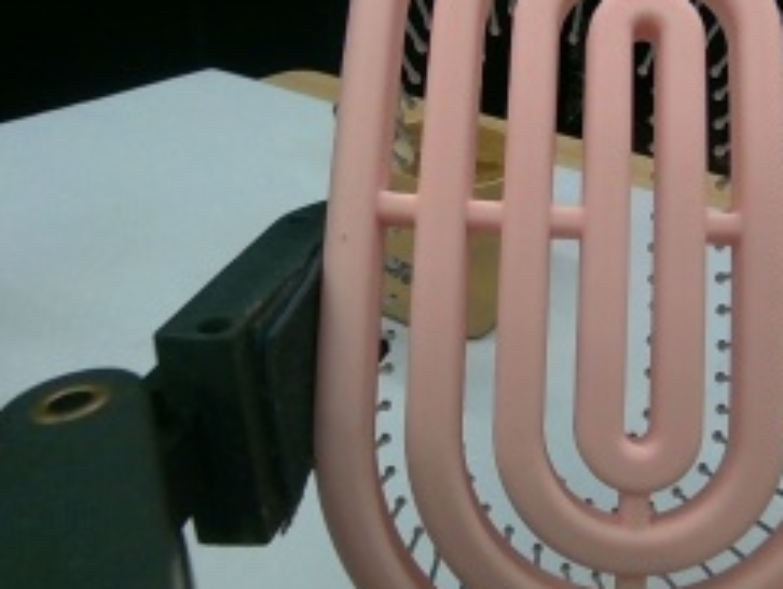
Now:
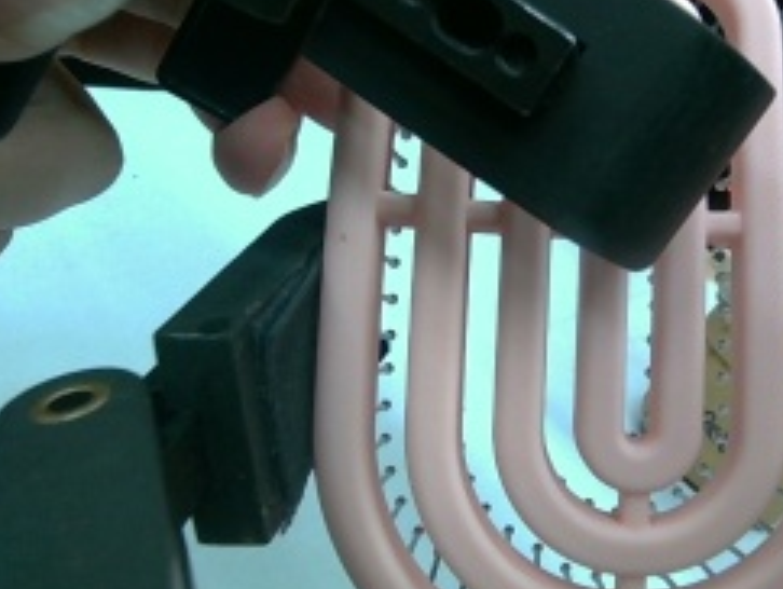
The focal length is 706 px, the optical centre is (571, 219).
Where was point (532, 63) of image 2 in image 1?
moved
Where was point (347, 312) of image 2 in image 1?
moved
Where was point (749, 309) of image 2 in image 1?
moved
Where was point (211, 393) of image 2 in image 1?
on the gripper
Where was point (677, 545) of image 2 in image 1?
moved
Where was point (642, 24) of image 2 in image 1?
moved
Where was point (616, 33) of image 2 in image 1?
moved
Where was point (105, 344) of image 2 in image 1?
out of view
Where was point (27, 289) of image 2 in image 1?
out of view
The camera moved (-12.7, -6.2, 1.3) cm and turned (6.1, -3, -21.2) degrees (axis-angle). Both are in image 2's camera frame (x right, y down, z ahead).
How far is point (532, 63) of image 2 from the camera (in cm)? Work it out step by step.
In image 1: it moved, so can't triangulate
Depth by eye ≈ 6.3 cm
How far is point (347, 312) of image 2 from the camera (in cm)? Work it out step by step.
In image 1: it moved, so can't triangulate
Depth by eye ≈ 7.0 cm
